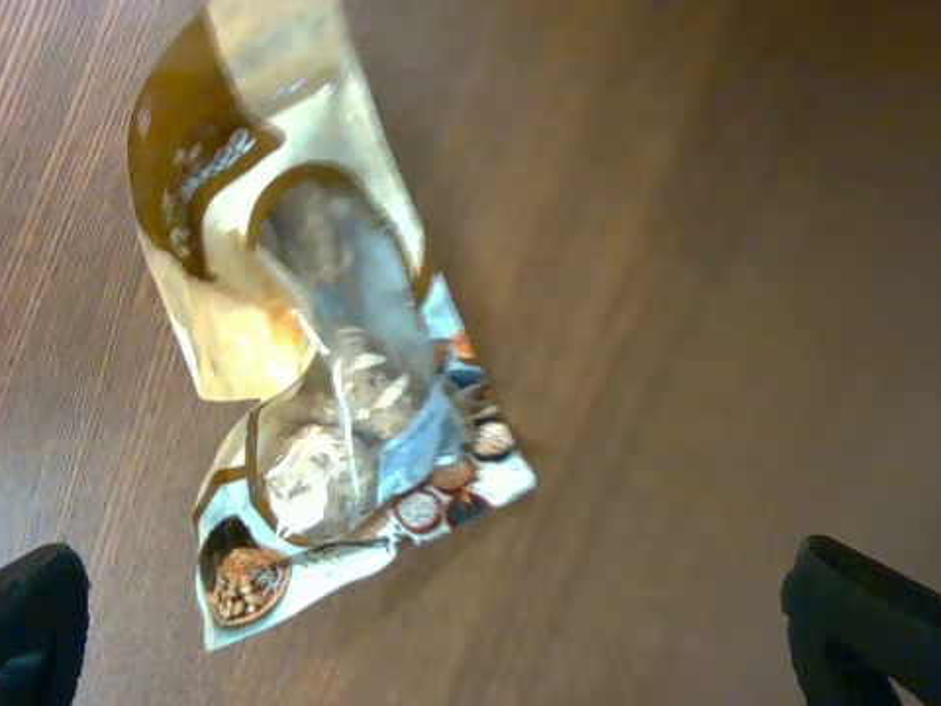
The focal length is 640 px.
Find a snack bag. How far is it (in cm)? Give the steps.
Position in the image: (371, 457)
Edge pixels: (162, 60), (374, 571)
Size in pixels = sqrt((374 - 162)^2 + (571 - 60)^2) = 553 px
True size ≈ 18.3 cm
Depth = focal length * true size / size in pixels = 640 * 18.3 / 553 = 21.2 cm
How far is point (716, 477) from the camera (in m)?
0.321
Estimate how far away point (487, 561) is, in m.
0.299
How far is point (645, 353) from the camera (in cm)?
29.9
